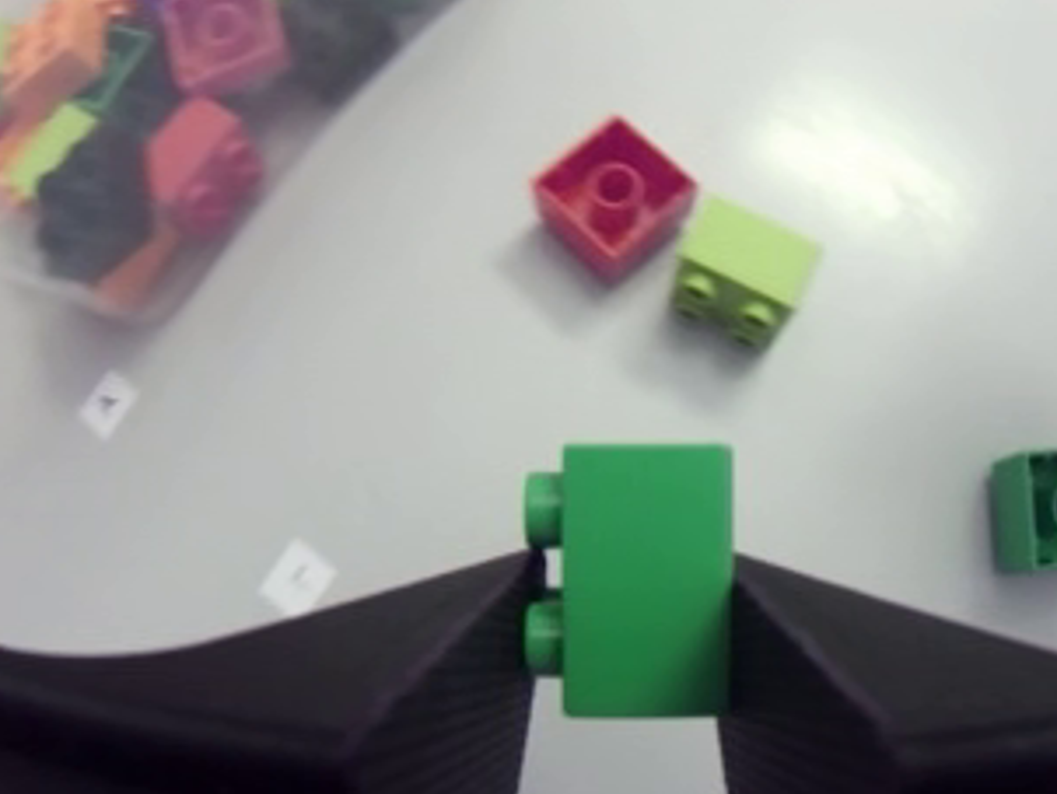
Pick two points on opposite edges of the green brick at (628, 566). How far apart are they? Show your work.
Physical size: about 3.5 cm
Edges: (628, 445), (628, 718)
Size in the image = 718 - 445 = 273 px
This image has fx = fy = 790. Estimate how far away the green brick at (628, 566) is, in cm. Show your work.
Distance from the camera = focal length * physical size / size in the image = 790 * 3.5 / 273 = 10.1 cm
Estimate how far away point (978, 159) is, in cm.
23.5
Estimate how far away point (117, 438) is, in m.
0.203
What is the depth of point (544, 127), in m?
0.233
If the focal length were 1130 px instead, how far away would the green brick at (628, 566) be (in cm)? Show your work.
Distance from the camera = focal length * physical size / size in the image = 1130 * 3.5 / 273 = 14.5 cm
